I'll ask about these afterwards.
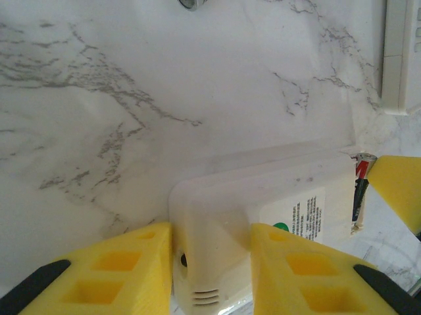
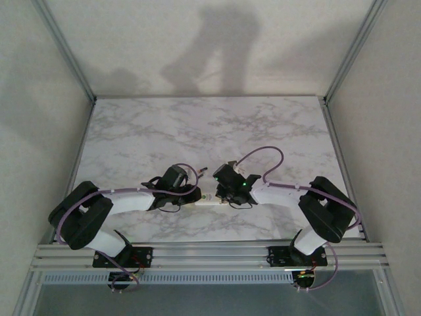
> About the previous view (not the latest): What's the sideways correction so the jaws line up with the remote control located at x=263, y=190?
right 0.019 meters
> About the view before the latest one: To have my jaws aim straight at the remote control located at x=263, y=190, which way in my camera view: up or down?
up
